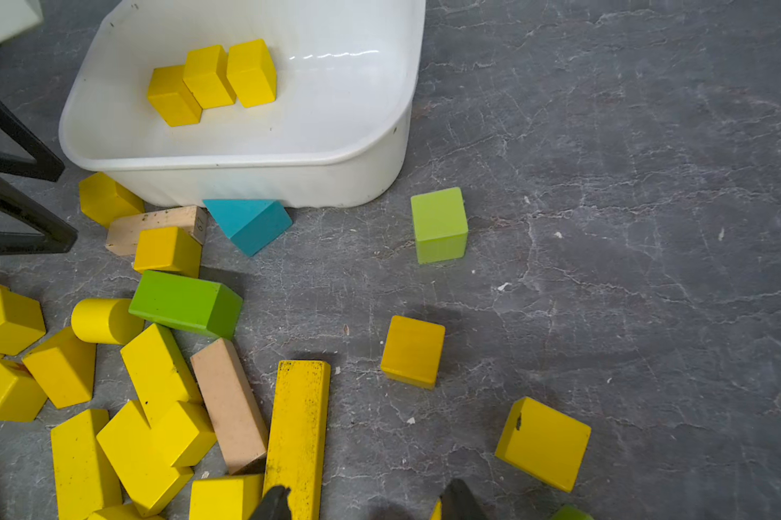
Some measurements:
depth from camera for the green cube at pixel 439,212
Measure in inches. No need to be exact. 8
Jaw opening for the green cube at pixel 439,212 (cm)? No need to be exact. 3
